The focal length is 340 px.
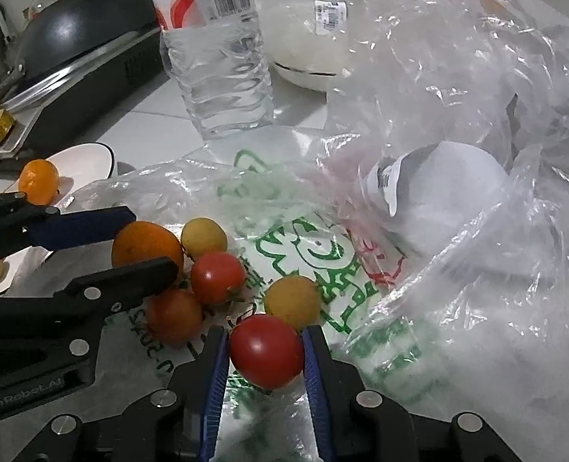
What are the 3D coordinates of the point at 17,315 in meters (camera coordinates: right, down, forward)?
(-0.092, 0.028, 0.087)

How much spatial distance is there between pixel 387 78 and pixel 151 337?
17.6 cm

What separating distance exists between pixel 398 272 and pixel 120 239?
0.14m

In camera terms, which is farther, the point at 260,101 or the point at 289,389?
the point at 260,101

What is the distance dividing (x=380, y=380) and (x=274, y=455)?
54mm

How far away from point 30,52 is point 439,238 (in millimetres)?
548

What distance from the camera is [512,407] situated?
0.09 meters

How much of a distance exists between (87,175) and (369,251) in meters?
0.25

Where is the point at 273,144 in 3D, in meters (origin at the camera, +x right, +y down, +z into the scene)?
(-0.006, -0.048, 0.184)

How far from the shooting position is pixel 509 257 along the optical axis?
0.12 metres

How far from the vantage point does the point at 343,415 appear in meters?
0.07

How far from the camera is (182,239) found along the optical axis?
0.17m

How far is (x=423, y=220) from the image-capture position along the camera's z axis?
134 mm

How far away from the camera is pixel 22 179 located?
0.762 ft

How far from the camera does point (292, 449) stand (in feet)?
0.38

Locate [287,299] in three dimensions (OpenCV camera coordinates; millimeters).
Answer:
(1, 29, 141)

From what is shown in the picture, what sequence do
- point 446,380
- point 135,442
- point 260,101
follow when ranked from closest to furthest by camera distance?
point 135,442, point 446,380, point 260,101

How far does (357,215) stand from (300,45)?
19.9 cm

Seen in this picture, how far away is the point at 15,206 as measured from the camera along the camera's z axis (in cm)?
13.8

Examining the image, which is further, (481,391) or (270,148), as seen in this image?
(270,148)

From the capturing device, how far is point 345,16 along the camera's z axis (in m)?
0.25

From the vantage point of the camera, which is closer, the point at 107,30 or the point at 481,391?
the point at 481,391

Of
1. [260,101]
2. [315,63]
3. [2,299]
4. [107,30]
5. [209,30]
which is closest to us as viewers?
[2,299]
